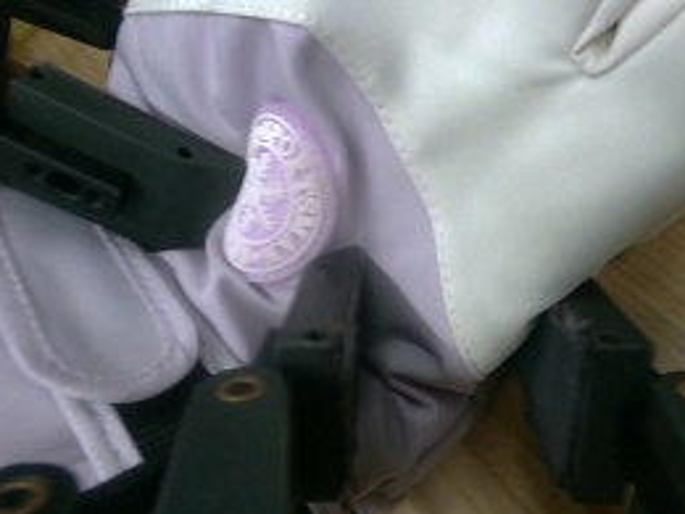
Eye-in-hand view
Q1. If a tool must reach the round pale lilac badge from the side not facing the glove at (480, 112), is that left or right, from the camera's view?
A. left B. right
A1. A. left

Q2. If I drag the round pale lilac badge straight away from the glove, which way does it move in the image, left or right?
A. right B. left
A2. B. left

